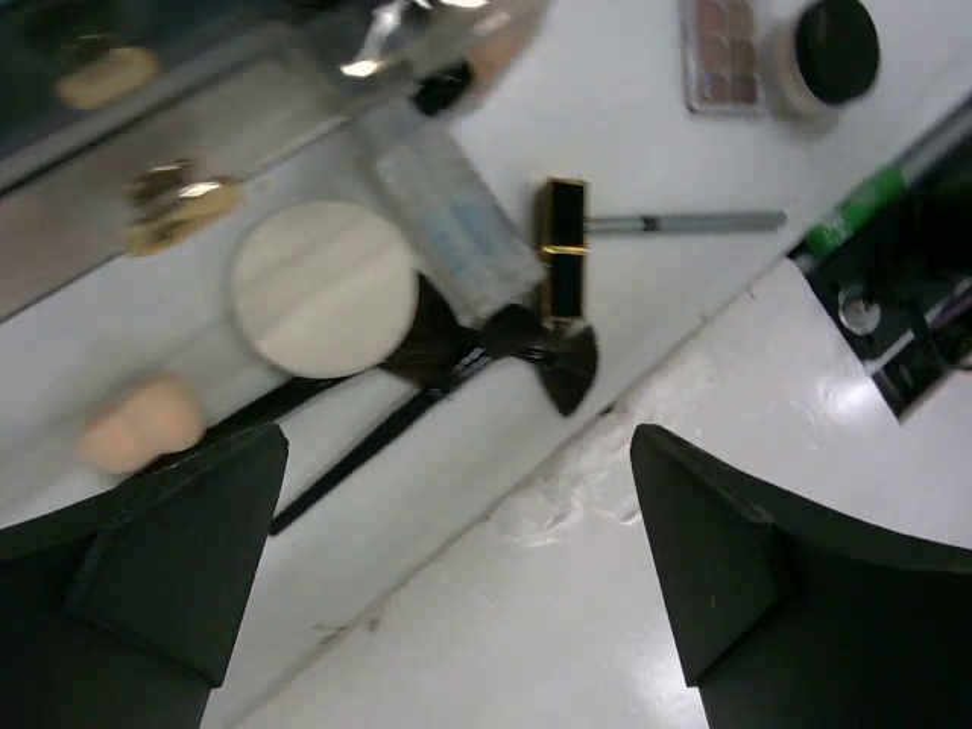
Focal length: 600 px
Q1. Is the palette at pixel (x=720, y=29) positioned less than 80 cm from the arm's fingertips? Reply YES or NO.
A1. YES

